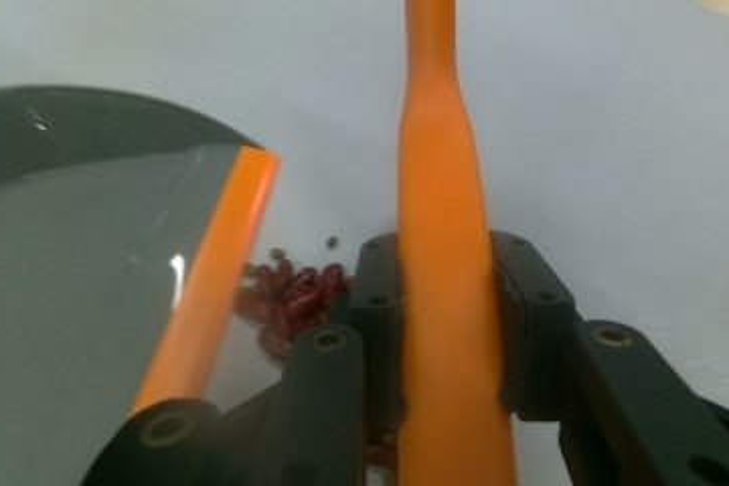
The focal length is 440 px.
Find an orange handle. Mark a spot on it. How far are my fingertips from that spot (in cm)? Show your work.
Where the fingertips would meet: at (437, 267), depth ≈ 11.2 cm
Orange handle: at (183, 359), depth ≈ 13.4 cm
Ahead = object depth − fingertip depth = 13.4 − 11.2 = 2.2 cm
Right of the fingertips ≈ -7.6 cm
Down from the fingertips ≈ 2.9 cm
Straight-line distance = √(ahead² + right² + down²) = √(2.2² + (-7.6)² + 2.9²) = 8.4 cm
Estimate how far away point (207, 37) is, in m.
0.24
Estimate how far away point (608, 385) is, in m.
0.06
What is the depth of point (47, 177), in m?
0.20
